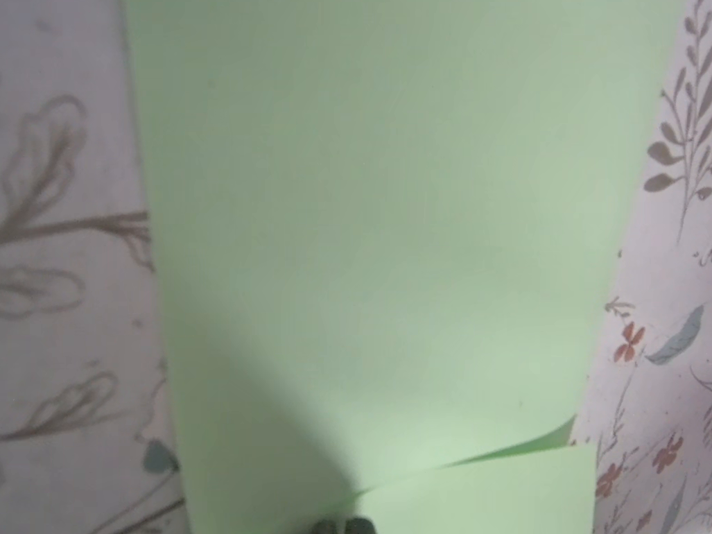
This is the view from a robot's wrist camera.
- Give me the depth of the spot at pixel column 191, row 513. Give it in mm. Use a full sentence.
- The spot at pixel column 191, row 513 is at a depth of 77 millimeters.
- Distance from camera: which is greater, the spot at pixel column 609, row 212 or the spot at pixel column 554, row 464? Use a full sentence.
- Comparing the spot at pixel column 554, row 464 and the spot at pixel column 609, row 212, the more distant object is the spot at pixel column 554, row 464.
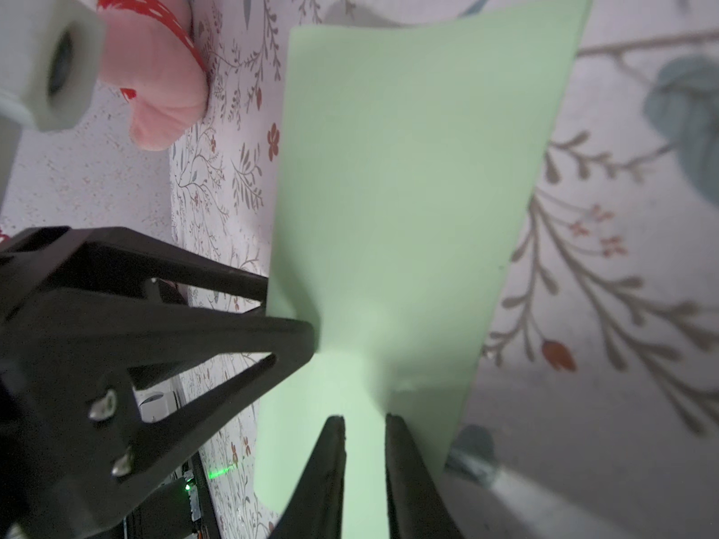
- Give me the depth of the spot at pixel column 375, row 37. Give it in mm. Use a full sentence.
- The spot at pixel column 375, row 37 is at a depth of 88 millimeters.
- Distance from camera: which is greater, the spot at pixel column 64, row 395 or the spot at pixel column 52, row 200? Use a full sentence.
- Comparing the spot at pixel column 52, row 200 and the spot at pixel column 64, row 395, the more distant object is the spot at pixel column 52, row 200.
